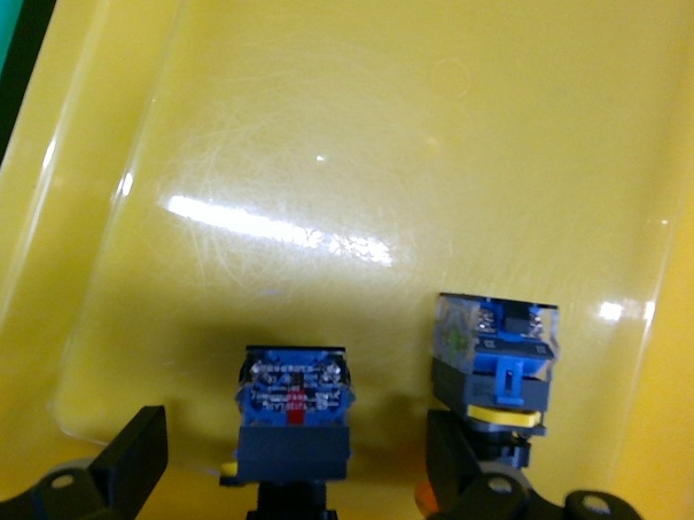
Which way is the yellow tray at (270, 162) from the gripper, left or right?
left

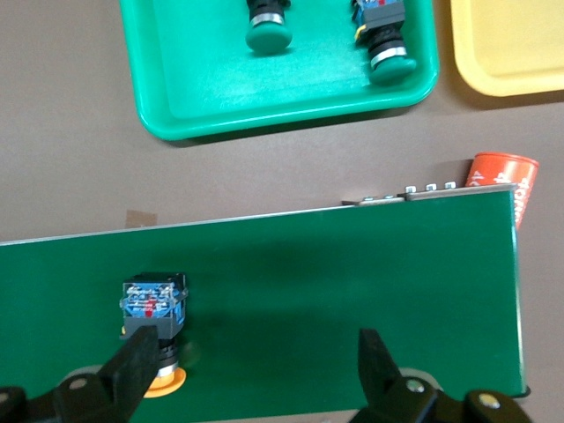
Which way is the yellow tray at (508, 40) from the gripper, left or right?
right

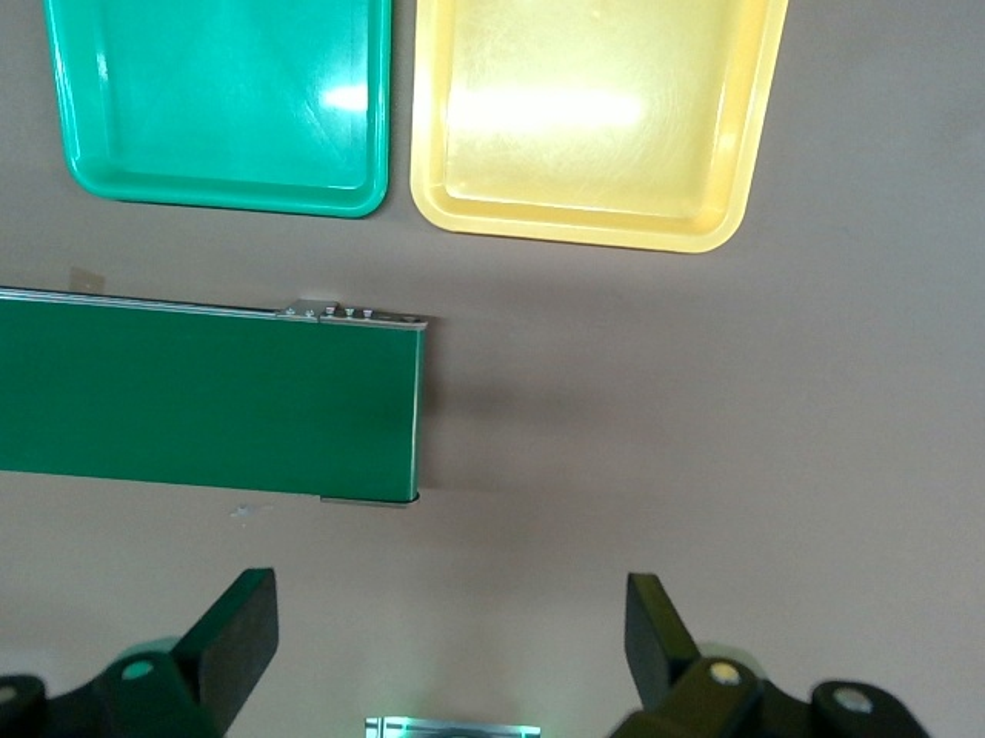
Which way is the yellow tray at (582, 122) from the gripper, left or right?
right

